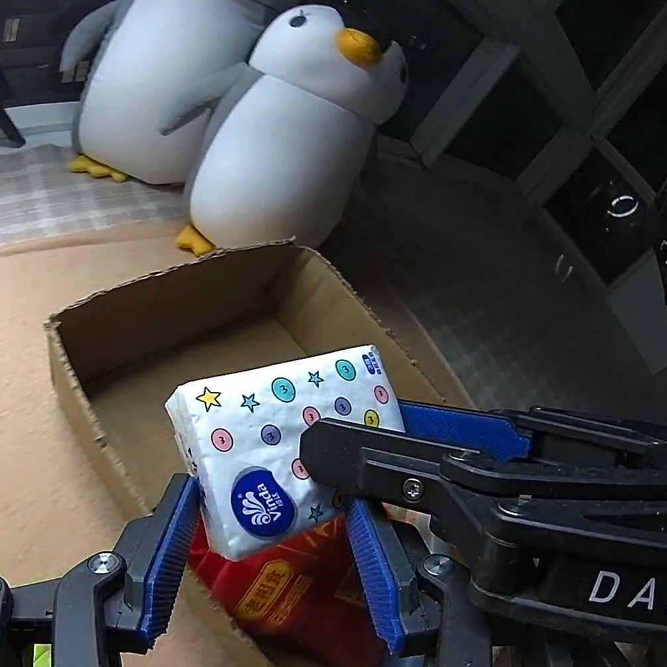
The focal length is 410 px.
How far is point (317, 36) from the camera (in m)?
0.177
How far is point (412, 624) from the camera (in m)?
0.064
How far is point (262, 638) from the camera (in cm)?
17.7
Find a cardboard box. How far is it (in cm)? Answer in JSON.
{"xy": [228, 311], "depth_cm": 26.3}
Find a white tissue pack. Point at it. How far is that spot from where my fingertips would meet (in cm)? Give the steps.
Where the fingertips would meet: at (272, 483), depth ≈ 13.1 cm
White tissue pack: at (239, 426), depth ≈ 11.6 cm
Forward = object depth - fingertip depth = 11.6 - 13.1 = -1.5 cm
Right of the fingertips ≈ -0.9 cm
Down from the fingertips ≈ -2.1 cm
Total distance = √(forward² + right² + down²) = √((-1.5)² + (-0.9)² + (-2.1)²) = 2.7 cm
